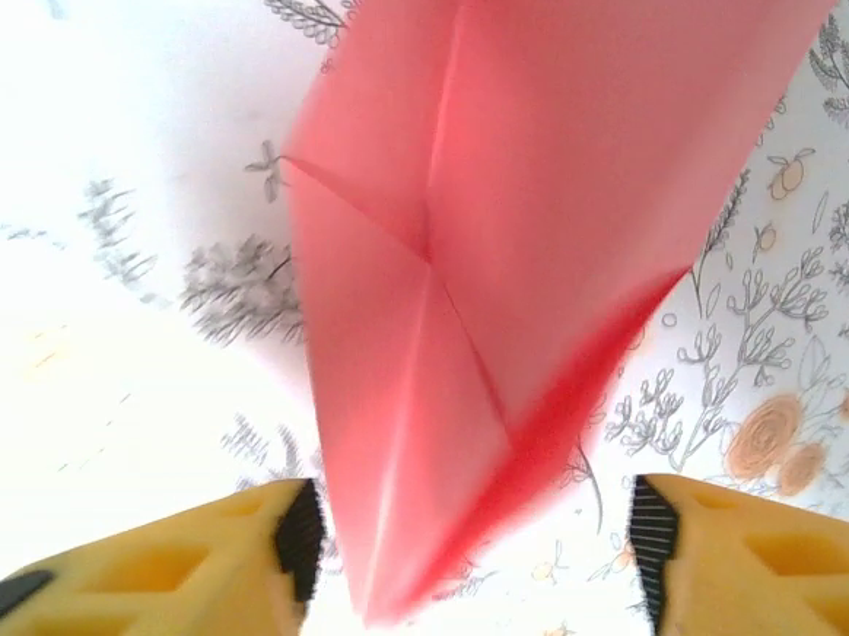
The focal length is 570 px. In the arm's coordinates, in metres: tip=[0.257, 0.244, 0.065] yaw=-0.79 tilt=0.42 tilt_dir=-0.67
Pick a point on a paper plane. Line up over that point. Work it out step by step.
Paper plane: at (454, 272)
Going straight down, the gripper lands at: (390, 365)
Offset right in the image: about 0.015 m
Offset up in the image: about 0.023 m
Image right, in the arm's axes = (cos(yaw), sin(yaw)) = (cos(-0.79), sin(-0.79)) = (0.704, -0.710)
Image up, in the arm's axes = (-sin(yaw), cos(yaw)) = (0.710, 0.704)
Move = offset right * image right + offset up * image up = 0.015 * (0.704, -0.710) + 0.023 * (0.710, 0.704) = (0.027, 0.006) m
Goal = tip + move = (0.257, 0.244) + (0.027, 0.006) = (0.284, 0.250) m
Length of the move = sqrt(0.027^2 + 0.006^2) = 0.028 m
Lined up to begin with (within 0.02 m)? 0.028 >= 0.02, so no
